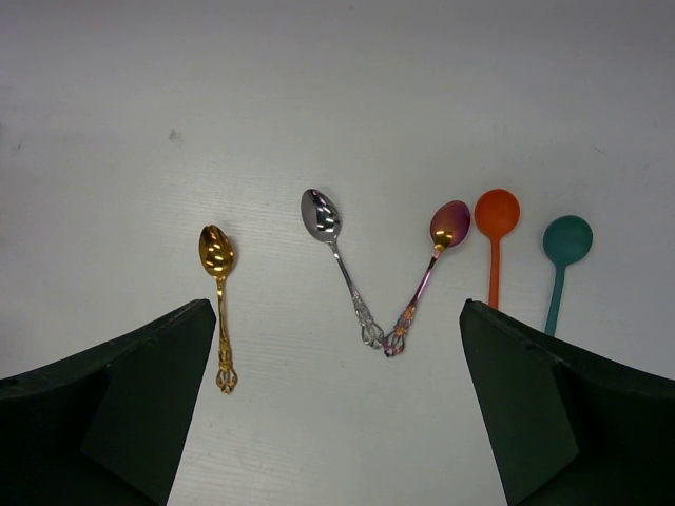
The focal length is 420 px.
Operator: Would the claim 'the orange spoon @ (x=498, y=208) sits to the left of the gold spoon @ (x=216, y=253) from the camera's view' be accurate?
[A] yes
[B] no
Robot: B
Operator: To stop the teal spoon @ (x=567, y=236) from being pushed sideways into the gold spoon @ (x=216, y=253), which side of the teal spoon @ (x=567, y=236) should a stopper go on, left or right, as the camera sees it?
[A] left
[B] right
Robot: A
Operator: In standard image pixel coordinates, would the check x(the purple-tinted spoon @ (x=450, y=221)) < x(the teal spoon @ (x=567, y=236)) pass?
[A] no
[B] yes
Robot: B
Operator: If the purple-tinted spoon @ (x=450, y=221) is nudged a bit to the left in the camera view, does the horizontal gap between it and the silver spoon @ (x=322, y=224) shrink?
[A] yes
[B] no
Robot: A
